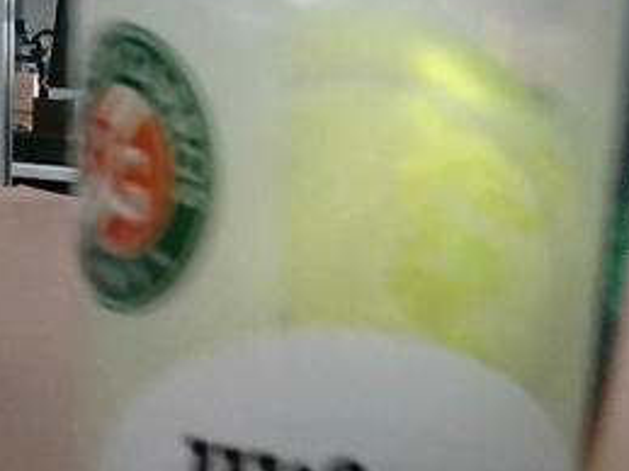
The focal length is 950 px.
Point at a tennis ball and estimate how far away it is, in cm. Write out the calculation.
Pixel: (431, 197)
Edge pixels: (404, 332), (444, 32)
Apparent size = sqrt((444 - 404)^2 + (332 - 32)^2) = 303 px
Physical size ≈ 3.0 cm
Depth = focal length * physical size / apparent size = 950 * 3.0 / 303 = 9.4 cm
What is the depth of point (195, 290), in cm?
9.7
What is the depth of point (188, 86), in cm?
9.4
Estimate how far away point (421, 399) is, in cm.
9.7
